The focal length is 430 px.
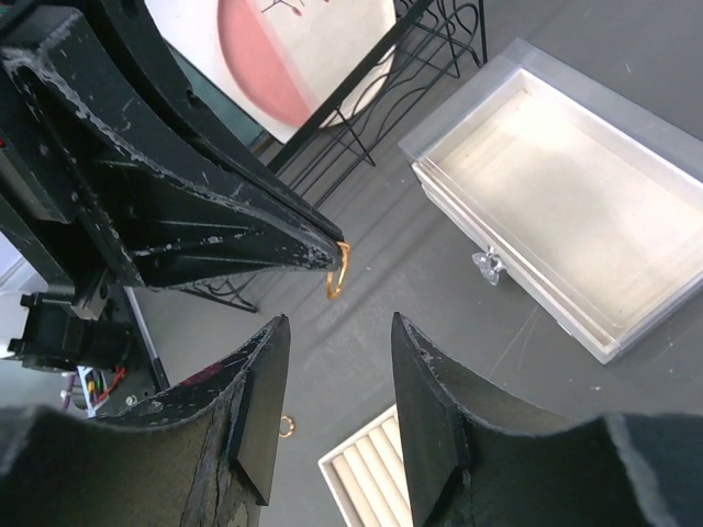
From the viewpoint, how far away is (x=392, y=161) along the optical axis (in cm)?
49.7

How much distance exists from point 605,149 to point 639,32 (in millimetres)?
168

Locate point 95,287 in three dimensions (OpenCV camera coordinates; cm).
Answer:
(-9.4, 0.7, 15.6)

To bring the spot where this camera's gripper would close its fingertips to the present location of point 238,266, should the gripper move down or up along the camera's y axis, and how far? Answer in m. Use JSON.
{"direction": "up", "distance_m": 0.021}

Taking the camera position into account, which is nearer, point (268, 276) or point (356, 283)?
point (356, 283)

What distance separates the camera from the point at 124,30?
0.120m

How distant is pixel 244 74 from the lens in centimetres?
48.7

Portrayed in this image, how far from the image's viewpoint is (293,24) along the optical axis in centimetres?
48.3

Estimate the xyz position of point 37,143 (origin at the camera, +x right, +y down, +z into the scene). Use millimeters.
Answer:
(-81, -32, 111)

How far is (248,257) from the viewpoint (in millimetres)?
178

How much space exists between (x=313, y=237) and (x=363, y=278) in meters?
0.299

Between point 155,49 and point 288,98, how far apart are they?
0.404 meters

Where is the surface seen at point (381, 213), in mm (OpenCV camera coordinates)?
(34, -60, 482)

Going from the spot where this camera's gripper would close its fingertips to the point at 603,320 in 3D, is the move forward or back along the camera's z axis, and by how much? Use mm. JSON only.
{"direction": "forward", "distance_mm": 169}

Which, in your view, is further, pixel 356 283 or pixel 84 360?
pixel 84 360

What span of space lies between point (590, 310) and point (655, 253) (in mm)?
64

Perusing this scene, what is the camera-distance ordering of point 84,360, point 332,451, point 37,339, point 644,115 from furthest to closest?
point 84,360, point 37,339, point 332,451, point 644,115

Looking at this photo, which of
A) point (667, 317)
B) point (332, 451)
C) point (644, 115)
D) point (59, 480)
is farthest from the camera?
point (332, 451)

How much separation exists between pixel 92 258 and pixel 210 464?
0.128 meters

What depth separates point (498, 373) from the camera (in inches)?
15.01

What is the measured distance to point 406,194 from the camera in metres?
0.476

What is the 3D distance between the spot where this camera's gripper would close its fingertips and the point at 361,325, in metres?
0.304

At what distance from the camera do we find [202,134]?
0.144m

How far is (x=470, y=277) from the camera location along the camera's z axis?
1.375 ft

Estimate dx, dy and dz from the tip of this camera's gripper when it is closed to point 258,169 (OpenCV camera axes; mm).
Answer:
(-31, -56, 11)

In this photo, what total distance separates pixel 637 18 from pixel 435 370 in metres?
0.509

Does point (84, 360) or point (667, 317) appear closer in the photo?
point (667, 317)
